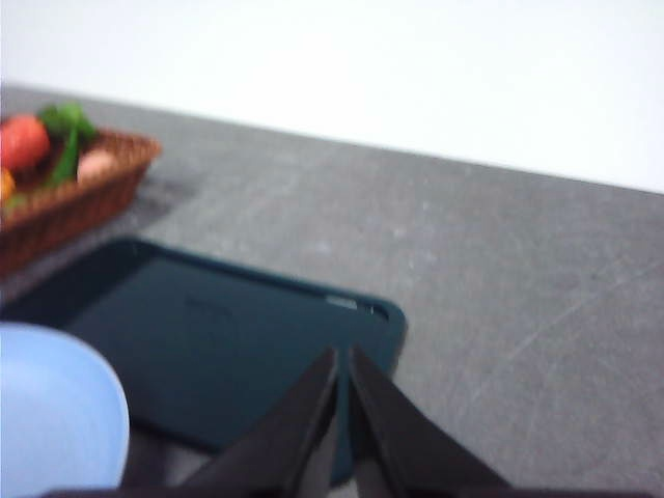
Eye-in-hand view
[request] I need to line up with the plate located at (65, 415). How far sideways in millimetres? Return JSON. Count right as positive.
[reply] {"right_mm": -154}
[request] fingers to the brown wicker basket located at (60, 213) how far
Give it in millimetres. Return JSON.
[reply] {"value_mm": 347}
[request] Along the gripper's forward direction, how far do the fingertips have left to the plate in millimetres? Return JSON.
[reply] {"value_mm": 107}
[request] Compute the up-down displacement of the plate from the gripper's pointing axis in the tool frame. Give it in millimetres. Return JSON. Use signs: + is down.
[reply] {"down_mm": 110}
